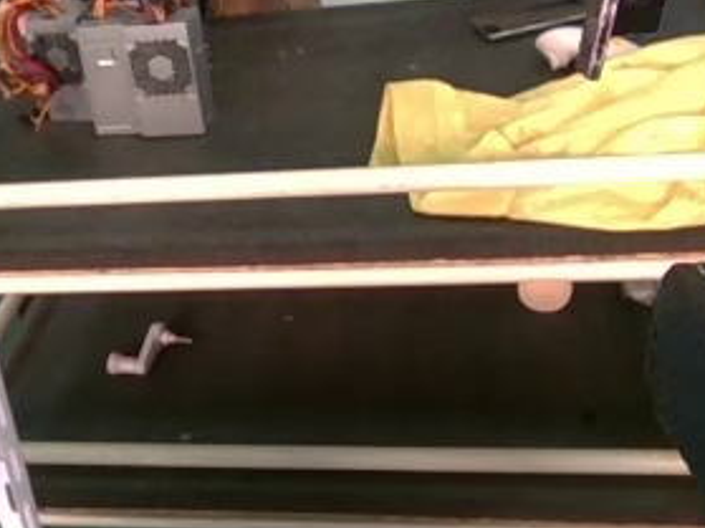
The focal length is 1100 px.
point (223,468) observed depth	1385 mm
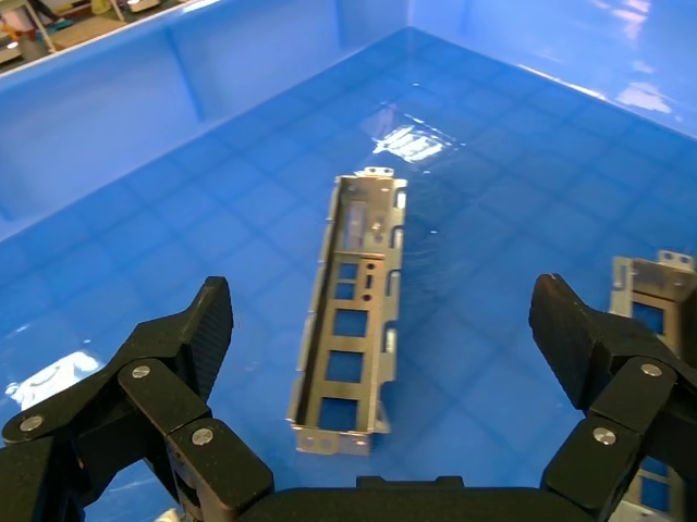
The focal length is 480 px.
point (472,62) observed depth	336 mm
